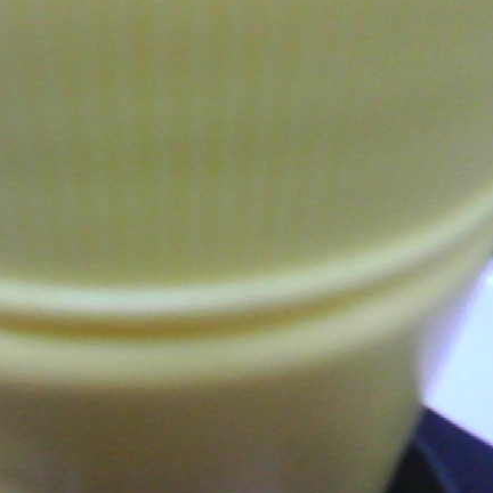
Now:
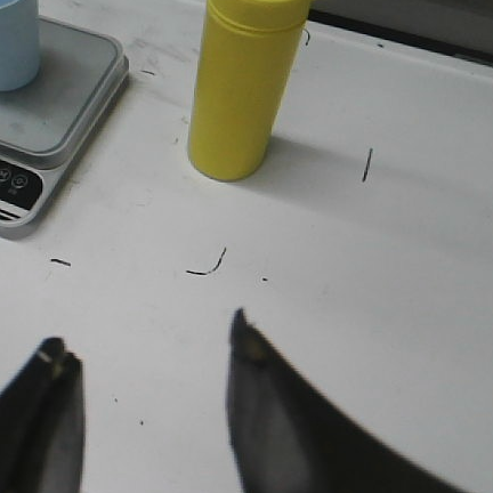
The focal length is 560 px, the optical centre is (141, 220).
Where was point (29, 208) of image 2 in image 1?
out of view
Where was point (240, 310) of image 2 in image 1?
out of view
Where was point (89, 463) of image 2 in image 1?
out of view
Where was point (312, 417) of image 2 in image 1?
on the gripper
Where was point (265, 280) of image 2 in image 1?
out of view
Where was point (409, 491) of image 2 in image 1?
on the gripper
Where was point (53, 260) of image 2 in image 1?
out of view
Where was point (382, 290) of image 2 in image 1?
out of view
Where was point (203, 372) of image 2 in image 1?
out of view
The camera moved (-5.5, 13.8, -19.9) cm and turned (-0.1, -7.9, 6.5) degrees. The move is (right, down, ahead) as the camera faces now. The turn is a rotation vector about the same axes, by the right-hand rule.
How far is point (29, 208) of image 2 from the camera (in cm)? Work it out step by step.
Same point in image 1: out of view, so can't triangulate
Estimated depth ≈ 40.6 cm
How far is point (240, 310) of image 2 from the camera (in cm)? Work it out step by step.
Same point in image 1: out of view, so can't triangulate
Estimated depth ≈ 38.9 cm
